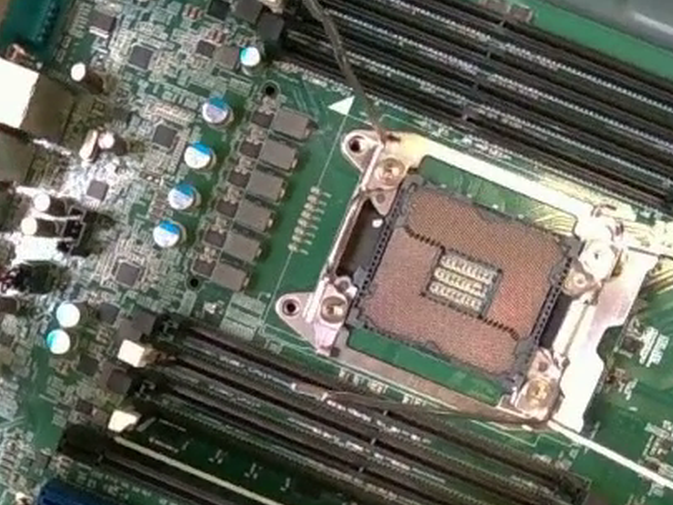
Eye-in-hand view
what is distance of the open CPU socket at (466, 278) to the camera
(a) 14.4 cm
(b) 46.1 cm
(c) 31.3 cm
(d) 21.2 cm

(d) 21.2 cm

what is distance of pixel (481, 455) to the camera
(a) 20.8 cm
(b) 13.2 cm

(a) 20.8 cm

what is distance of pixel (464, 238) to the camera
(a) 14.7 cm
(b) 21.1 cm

(b) 21.1 cm

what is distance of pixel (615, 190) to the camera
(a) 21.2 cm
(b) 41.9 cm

(a) 21.2 cm

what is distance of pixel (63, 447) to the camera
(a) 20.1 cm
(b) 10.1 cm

(a) 20.1 cm

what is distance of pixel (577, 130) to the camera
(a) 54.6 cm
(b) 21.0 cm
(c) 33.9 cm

(b) 21.0 cm

